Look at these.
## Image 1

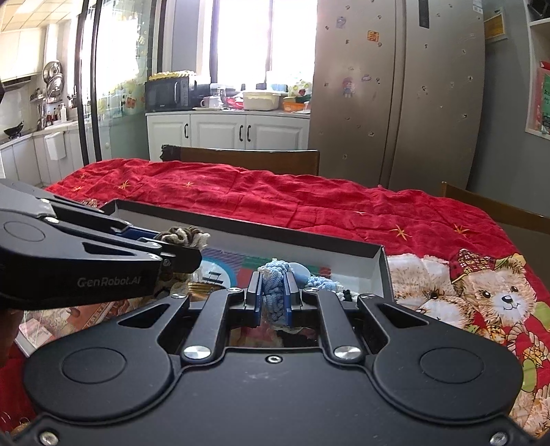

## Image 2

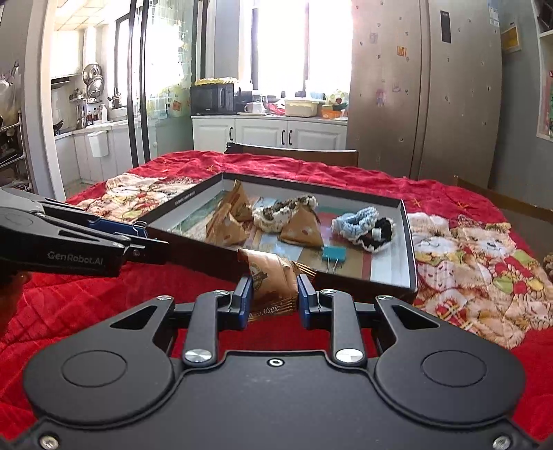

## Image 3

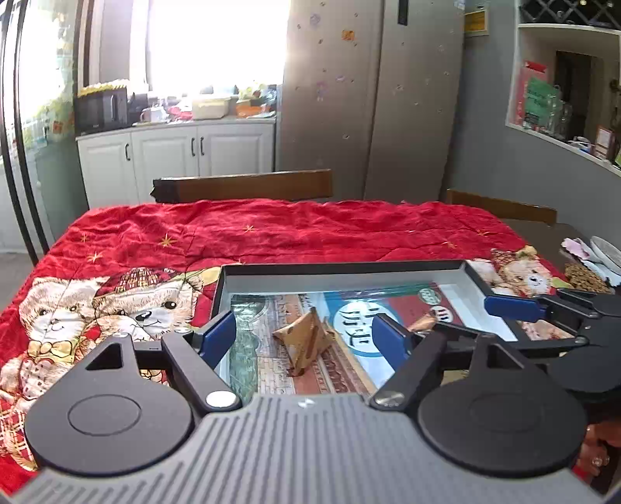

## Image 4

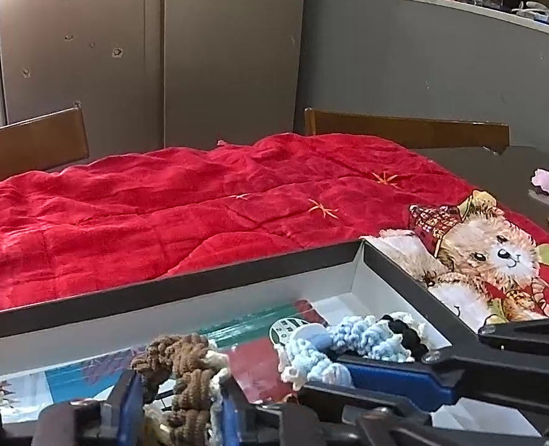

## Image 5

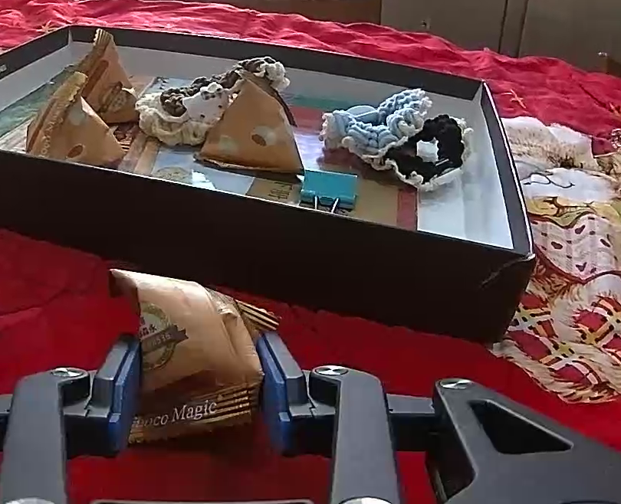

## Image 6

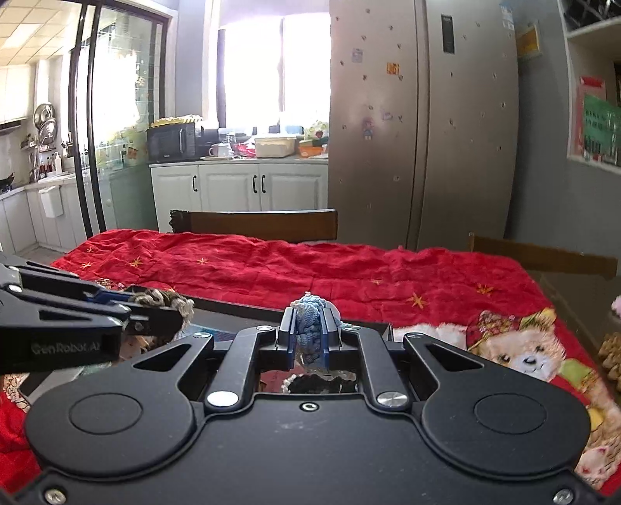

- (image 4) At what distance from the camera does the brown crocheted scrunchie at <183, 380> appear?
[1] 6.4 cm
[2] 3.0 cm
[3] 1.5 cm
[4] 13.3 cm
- [4]
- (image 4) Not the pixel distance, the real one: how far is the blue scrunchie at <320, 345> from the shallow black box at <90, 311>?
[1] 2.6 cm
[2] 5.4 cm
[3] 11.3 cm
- [3]
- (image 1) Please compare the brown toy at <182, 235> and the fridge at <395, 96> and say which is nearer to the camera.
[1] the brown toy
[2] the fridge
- [1]
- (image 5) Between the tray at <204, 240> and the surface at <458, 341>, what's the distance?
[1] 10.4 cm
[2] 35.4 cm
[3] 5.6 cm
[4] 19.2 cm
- [1]
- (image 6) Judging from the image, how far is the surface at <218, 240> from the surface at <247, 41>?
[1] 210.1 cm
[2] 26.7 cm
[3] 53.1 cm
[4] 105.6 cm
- [1]
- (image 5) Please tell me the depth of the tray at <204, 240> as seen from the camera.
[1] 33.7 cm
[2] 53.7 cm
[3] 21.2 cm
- [3]
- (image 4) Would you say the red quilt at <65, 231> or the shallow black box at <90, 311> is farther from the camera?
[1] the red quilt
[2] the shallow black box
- [1]
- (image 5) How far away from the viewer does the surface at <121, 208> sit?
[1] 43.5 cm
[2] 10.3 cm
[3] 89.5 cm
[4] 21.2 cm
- [4]
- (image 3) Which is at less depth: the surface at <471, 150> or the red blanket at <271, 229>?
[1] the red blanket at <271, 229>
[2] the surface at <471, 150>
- [1]
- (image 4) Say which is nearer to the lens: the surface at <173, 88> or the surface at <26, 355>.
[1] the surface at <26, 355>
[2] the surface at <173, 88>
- [1]
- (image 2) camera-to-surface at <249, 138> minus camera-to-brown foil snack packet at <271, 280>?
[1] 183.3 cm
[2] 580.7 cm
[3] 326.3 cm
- [1]
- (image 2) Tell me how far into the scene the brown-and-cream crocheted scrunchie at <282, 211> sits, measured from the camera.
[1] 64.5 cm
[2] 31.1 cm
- [2]
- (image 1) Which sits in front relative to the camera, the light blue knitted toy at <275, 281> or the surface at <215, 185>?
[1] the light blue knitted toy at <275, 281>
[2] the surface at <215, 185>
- [1]
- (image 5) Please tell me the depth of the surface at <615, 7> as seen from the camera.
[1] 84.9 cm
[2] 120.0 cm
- [2]
